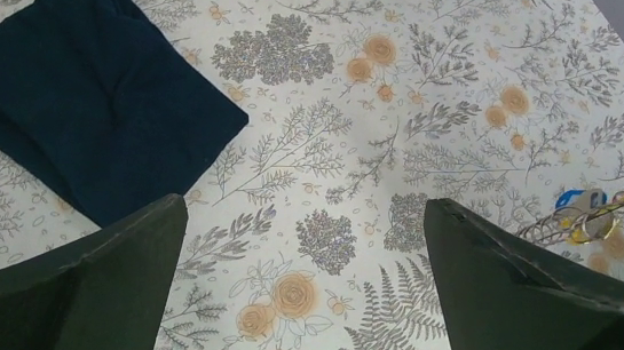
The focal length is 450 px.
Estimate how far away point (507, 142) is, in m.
0.522
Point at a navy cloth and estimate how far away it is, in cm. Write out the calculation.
Position in the image: (76, 87)
Edge pixels: (19, 163), (161, 32)
Apparent size = √((161 − 19)² + (163 − 32)²) = 193 px
Actual size ≈ 16.2 cm
Distance from the camera = focal length × actual size ÷ apparent size = 450 × 16.2 ÷ 193 = 37.8 cm
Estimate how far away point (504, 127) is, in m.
0.528
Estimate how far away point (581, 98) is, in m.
0.580
